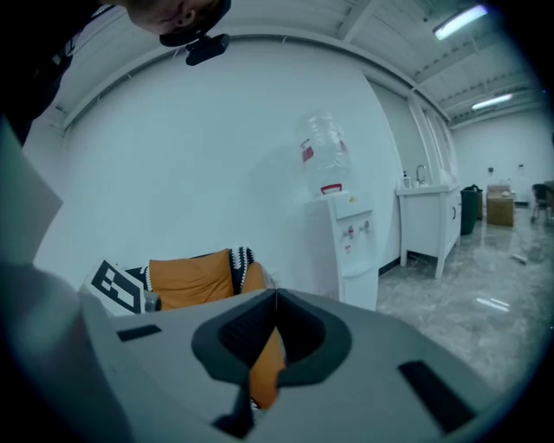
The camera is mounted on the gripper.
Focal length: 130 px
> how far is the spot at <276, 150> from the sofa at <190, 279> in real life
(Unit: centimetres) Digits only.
89.4
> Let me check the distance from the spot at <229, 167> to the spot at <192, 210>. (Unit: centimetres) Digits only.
35.8
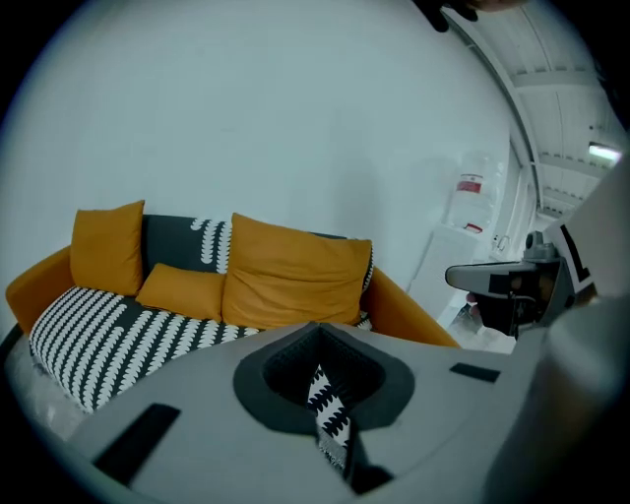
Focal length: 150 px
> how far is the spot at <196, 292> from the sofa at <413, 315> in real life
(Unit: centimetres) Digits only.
72.5
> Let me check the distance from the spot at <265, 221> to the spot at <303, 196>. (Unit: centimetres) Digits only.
19.0
